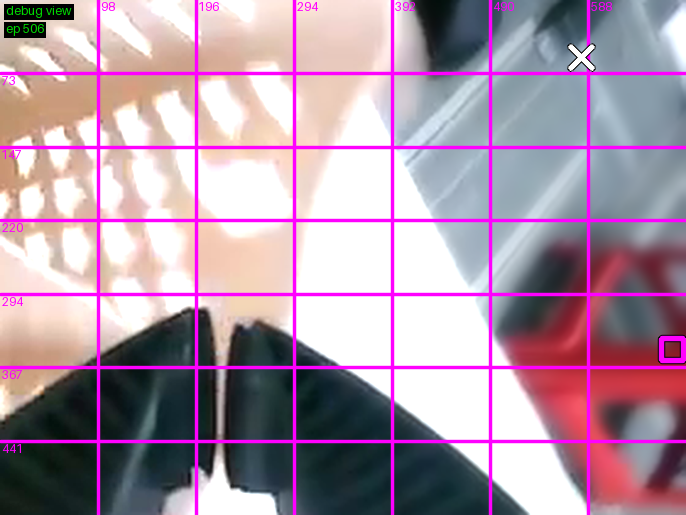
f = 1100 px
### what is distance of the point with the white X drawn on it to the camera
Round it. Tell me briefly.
Around 2.0 m.

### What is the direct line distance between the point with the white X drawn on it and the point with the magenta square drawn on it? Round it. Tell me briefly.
Around 0.6 m.

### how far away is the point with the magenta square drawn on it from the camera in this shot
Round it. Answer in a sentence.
Its depth is about 1.7 m.

